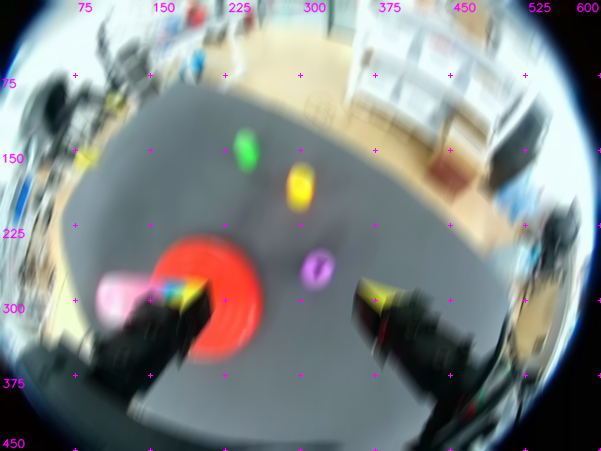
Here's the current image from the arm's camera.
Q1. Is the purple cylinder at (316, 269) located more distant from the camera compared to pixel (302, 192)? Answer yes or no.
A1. no

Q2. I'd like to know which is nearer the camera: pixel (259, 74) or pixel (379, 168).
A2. pixel (379, 168)

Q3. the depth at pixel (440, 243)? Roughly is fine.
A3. approx. 10 inches

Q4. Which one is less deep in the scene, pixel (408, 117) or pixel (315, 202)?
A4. pixel (315, 202)

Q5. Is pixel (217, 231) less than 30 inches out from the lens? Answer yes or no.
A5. yes

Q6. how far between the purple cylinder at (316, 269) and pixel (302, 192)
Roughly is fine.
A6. approx. 4 inches

